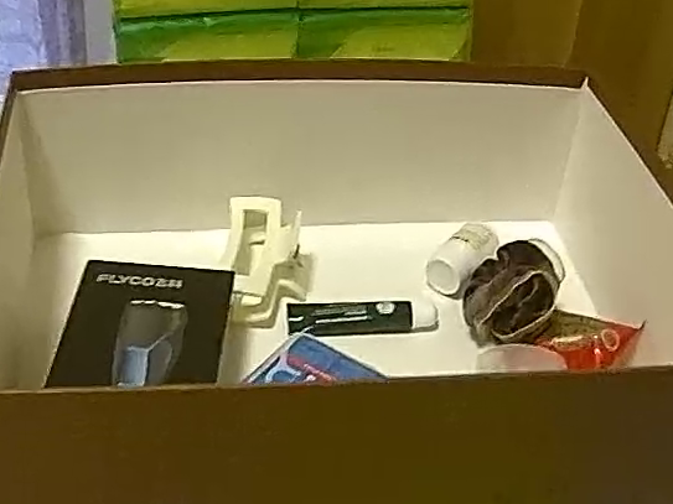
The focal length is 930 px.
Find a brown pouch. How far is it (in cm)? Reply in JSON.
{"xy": [517, 292], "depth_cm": 48.2}
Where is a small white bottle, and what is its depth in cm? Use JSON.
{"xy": [457, 259], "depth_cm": 52.5}
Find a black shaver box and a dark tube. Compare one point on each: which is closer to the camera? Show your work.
Black shaver box: pixel (141, 323), depth ≈ 45.1 cm
Dark tube: pixel (356, 317), depth ≈ 51.0 cm
Compare the depths: 45.1 < 51.0
Answer: black shaver box
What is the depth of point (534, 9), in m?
0.844
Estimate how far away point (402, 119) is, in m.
0.528
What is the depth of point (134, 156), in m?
0.535
